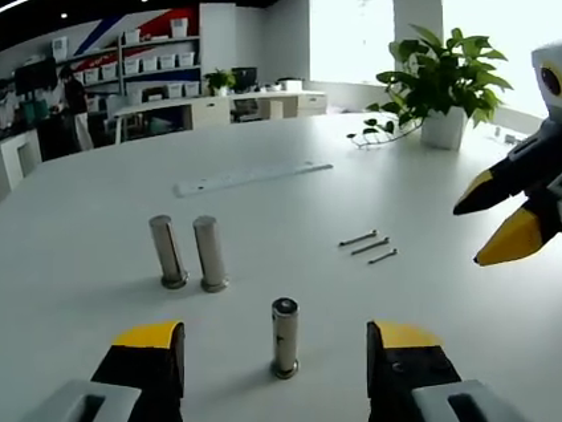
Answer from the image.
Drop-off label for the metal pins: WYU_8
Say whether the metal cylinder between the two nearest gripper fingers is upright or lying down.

It is standing upright on the table.

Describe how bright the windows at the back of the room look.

The windows are very bright and washed out to white.

Let me know the depth of the potted plant located at (431, 89). In meters, please. Roughly is fine.

0.6 meters

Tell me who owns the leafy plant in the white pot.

The photo can't show who owns the plant.

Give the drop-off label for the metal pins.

WYU_8

Need to know how much deeper point (126, 133) is than point (199, 126). In meters, please. Roughly is fine.

0.9 meters

